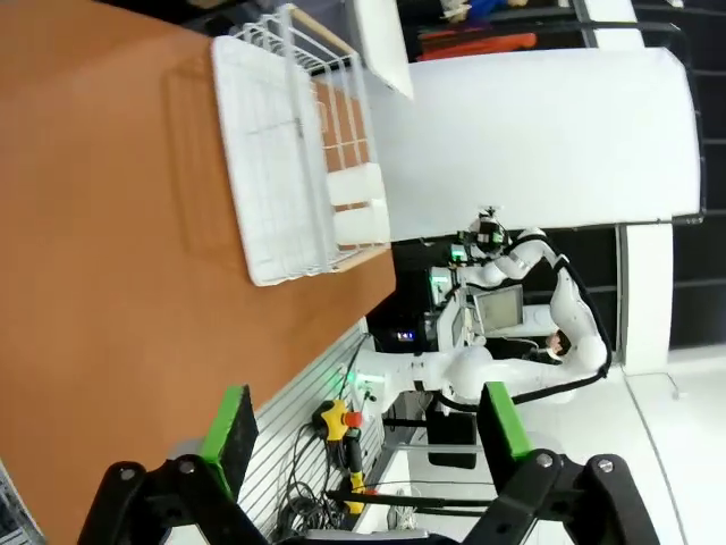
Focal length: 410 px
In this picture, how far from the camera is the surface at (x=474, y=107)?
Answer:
Around 6 ft
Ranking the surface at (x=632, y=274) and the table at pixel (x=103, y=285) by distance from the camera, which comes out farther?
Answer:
The surface at (x=632, y=274)
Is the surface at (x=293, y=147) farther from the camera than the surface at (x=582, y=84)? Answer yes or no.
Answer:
No
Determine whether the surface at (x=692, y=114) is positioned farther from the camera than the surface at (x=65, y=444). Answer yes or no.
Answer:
Yes
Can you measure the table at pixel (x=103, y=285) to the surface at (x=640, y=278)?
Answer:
Around 14 ft
